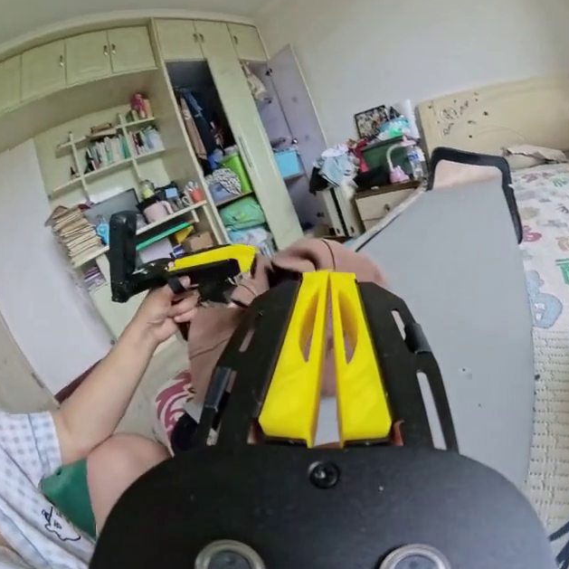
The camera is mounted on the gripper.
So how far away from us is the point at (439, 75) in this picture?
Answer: 1.5 meters
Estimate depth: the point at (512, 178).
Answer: 1.0 meters
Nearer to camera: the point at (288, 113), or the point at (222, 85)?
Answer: The point at (222, 85)
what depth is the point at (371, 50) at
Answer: 1.8 meters
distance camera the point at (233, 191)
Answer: 2.5 meters
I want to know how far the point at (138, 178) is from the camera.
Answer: 2.3 meters
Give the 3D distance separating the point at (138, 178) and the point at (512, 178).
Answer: 3.1 meters
